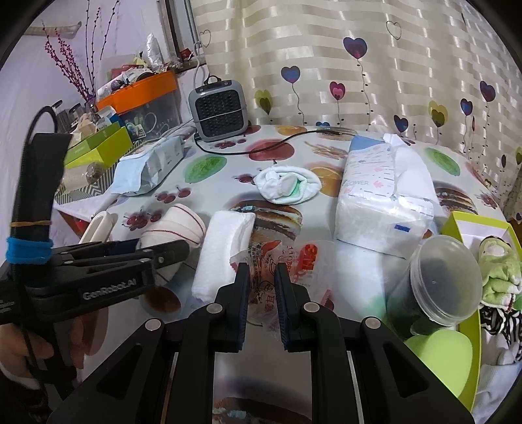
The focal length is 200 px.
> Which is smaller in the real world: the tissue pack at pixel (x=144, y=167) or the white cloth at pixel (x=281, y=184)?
the white cloth
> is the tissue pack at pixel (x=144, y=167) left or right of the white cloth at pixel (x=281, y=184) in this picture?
left
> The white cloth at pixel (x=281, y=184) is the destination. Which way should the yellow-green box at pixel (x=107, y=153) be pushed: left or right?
right
